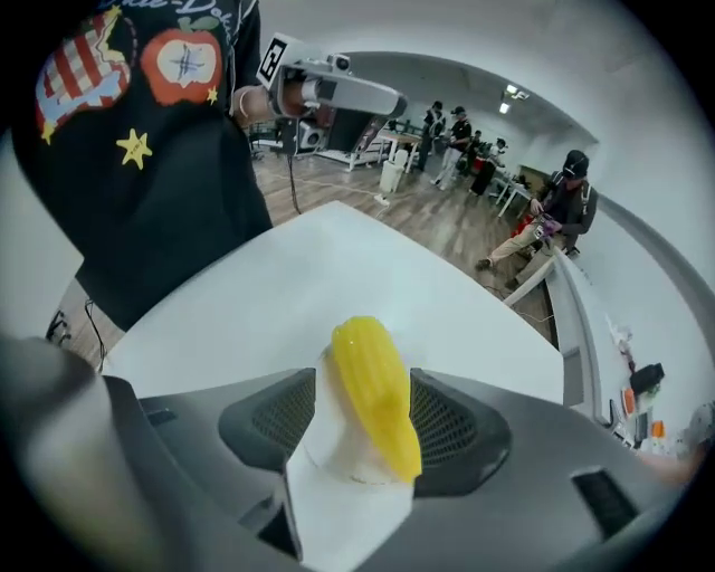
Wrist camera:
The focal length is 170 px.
(1) Tell me the distance between the camera and pixel <441, 230>. In m, please. Tell me briefly.
Solution: Maybe 1.92 m.
(2) What's the depth to pixel <456, 336>? In m, please. Answer in a sentence.
Solution: It's 0.21 m away.
(3) Need depth of pixel <492, 197> from the camera. In m, please. Tell me briefly.
Solution: Somewhere near 3.62 m.
(4) Estimate how far from the lens pixel <441, 240> is. In m, please. Tell me briefly.
Solution: Around 1.78 m.
(5) What's the camera's distance to pixel <465, 230>? In m, please. Tell me briefly.
Solution: Roughly 2.06 m from the viewpoint.
(6) Pixel <437, 158> is further than pixel <398, 189> by how much? In m, please. Tell me briefly.
Solution: Approximately 0.76 m.
(7) Please compute the straight-line distance between pixel <492, 197> and pixel <465, 230>. In m, please. Tell me briefly.
Solution: 3.18 m
